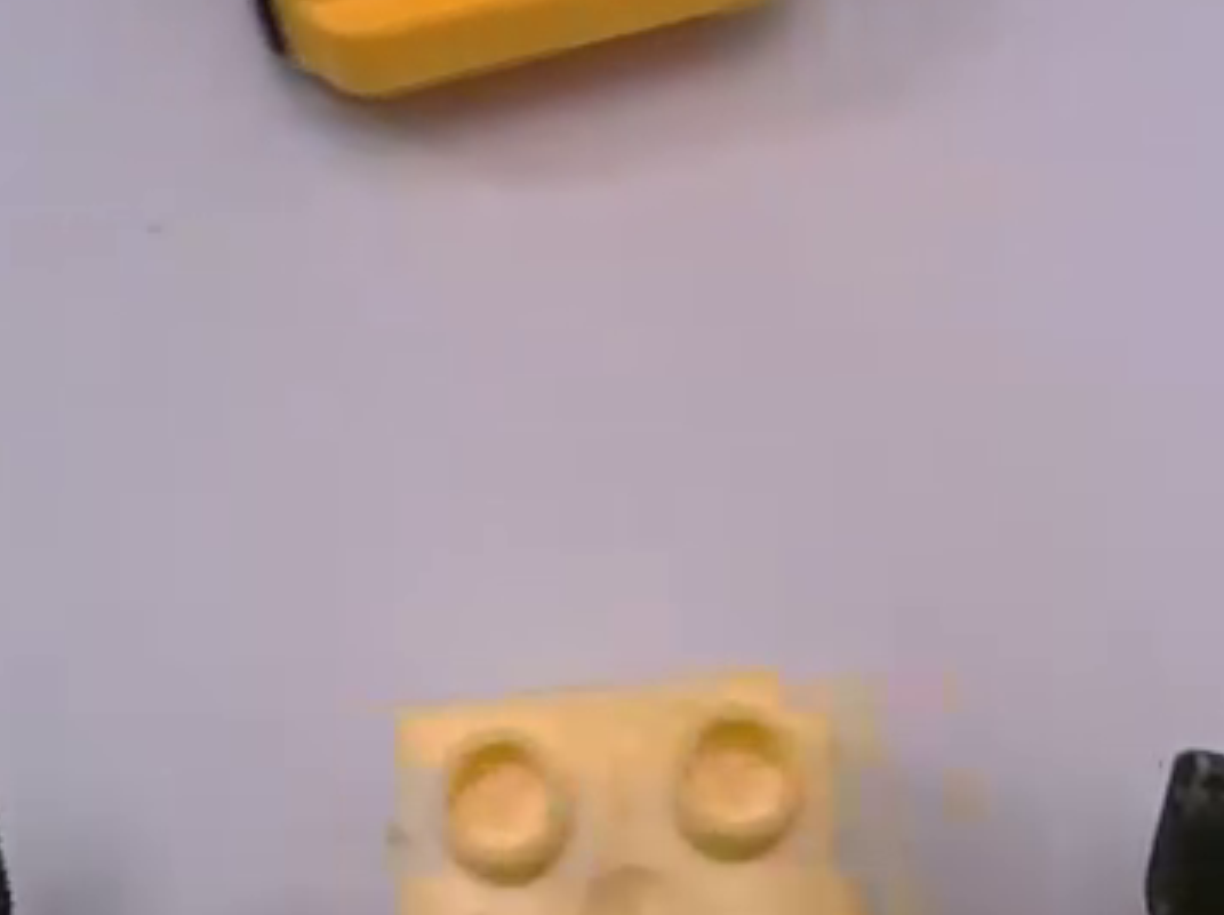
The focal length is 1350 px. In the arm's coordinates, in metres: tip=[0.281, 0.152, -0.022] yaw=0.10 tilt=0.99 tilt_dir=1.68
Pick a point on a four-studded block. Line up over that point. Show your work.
Four-studded block: at (632, 909)
Where the gripper would land: (572, 837)
Error right in the picture ≈ 0.003 m
Error up in the picture ≈ -0.005 m
Picture right, in the arm's axes = (cos(yaw), sin(yaw)) = (cos(0.10), sin(0.10)) = (0.995, 0.100)
Picture up, in the arm's axes = (-sin(yaw), cos(yaw)) = (-0.100, 0.995)
Move = error right · picture right + error up · picture up = 0.003 · (0.995, 0.100) + (-0.005) · (-0.100, 0.995) = (0.003, -0.005) m
Goal = tip + move = (0.281, 0.152) + (0.003, -0.005) = (0.284, 0.147) m
Length of the move = √(0.003² + (-0.005)²) = 0.006 m
Lined up before moving (within 0.02 m)? 0.006 < 0.02, so yes
